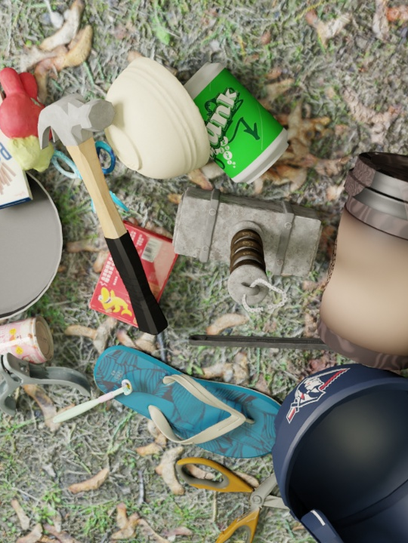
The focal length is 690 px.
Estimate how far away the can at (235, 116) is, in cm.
84.6
